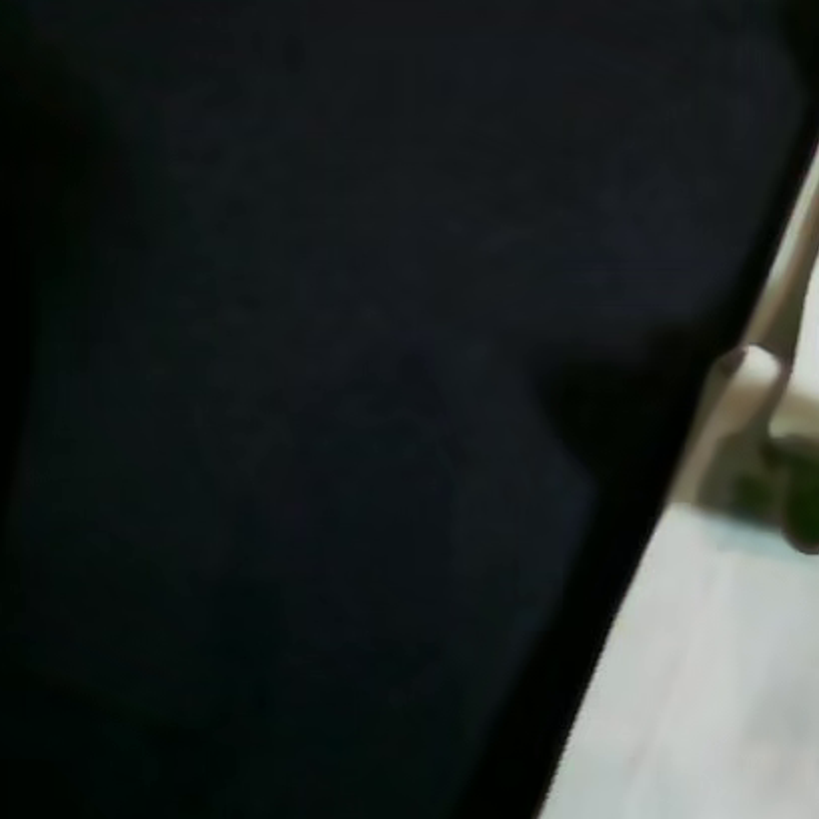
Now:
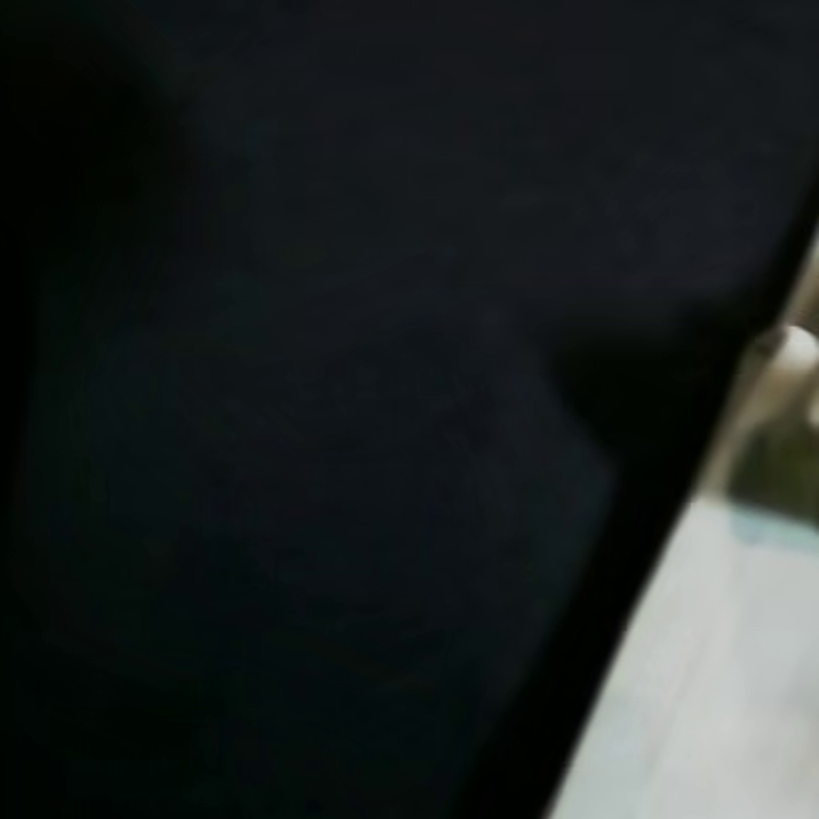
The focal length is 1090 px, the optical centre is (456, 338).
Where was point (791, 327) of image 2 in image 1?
[751, 346]
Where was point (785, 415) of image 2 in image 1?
[749, 429]
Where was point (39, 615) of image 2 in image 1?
[58, 633]
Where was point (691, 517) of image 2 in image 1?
[665, 528]
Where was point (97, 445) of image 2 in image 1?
[110, 473]
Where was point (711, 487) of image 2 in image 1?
[683, 499]
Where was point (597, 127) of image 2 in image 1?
[565, 167]
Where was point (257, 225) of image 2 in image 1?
[254, 266]
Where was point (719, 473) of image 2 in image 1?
[690, 485]
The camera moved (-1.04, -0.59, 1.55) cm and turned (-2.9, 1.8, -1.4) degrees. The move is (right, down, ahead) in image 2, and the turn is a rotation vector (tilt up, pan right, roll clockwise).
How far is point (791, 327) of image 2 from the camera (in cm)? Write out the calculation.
In image 1: (751, 346)
Lens distortion: small
With the camera's turn undone = (751, 346) rotated by (2.9, -1.8, 1.4) degrees = (715, 298)
Parallax in x = 715 - 791 = -76 px
Pixels from centre = 715 - 456 = 259 px
Depth = (focal length * move right - pixels from centre * move ahead) / parallax = (1090 * (-1.04) - 259 * 1.55) / (-76) = (-1133.6 - 401.45) / (-76) = -1535.05 / (-76) = 20.2 cm
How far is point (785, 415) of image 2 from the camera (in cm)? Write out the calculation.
In image 1: (749, 429)
Lens distortion: small
With the camera's turn undone = (749, 429) rotated by (2.9, -1.8, 1.4) degrees = (710, 380)
Parallax in x = 710 - 785 = -75 px
Pixels from centre = 710 - 456 = 254 px
Depth = (focal length * move right - pixels from centre * move ahead) / parallax = (1090 * (-1.04) - 254 * 1.55) / (-75) = (-1133.6 - 393.7) / (-75) = -1527.3 / (-75) = 20.4 cm
